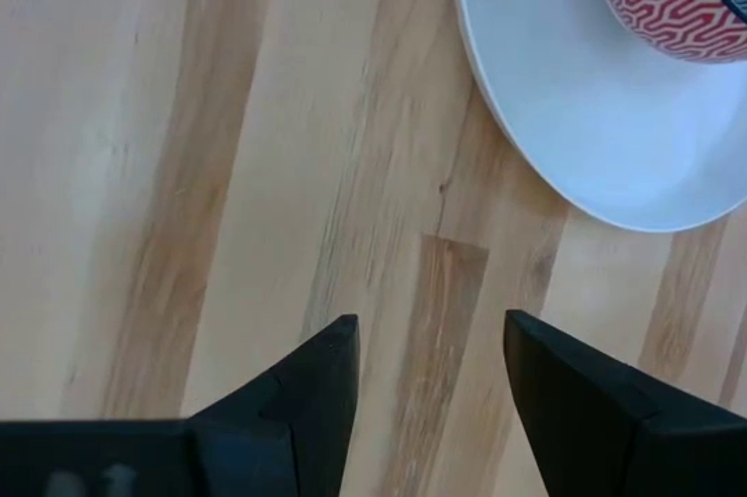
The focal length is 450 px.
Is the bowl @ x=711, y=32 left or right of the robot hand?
right

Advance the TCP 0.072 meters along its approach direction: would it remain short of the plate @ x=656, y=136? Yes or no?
yes

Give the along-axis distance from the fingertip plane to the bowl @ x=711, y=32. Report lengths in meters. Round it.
0.11 meters

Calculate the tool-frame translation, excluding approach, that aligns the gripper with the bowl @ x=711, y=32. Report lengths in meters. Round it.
right 0.12 meters, then up 0.08 meters

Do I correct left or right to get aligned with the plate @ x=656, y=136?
right

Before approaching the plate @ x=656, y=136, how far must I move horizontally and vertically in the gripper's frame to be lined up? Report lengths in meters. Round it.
right 0.15 meters, then up 0.03 meters

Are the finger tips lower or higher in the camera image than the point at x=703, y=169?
lower

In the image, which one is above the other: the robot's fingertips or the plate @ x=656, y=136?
the plate @ x=656, y=136

